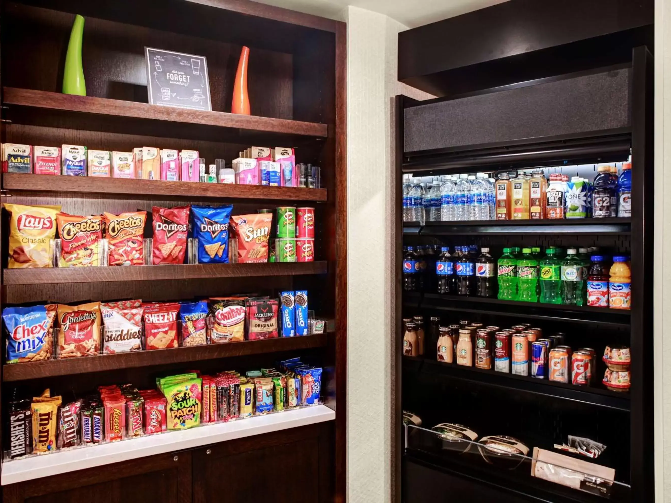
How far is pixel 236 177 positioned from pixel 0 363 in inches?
45.8

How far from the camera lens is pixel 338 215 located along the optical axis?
2324 millimetres

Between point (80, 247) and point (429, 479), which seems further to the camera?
point (429, 479)

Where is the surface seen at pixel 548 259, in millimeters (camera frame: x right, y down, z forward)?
(922, 34, 2150)

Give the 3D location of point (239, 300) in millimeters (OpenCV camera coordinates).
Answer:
(-435, 224, 2200)

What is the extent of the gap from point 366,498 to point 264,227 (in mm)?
1424

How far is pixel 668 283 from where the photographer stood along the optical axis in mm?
1739

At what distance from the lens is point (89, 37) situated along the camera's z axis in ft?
6.99

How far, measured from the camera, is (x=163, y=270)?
6.53 feet

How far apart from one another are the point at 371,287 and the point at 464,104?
3.15 feet

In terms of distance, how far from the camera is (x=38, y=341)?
5.82 feet

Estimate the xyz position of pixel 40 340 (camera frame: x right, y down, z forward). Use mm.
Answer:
(-1092, 330, 1778)

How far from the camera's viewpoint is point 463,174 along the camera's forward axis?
96.5 inches

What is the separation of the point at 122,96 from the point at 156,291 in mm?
900

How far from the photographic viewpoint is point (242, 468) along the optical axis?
2098mm

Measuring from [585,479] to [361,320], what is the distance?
113 cm

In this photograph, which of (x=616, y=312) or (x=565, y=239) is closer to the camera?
(x=616, y=312)

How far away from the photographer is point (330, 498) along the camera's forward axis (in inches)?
92.4

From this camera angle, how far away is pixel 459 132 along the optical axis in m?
2.28

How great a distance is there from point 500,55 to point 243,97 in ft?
3.84

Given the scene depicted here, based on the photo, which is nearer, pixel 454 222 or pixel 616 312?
pixel 616 312
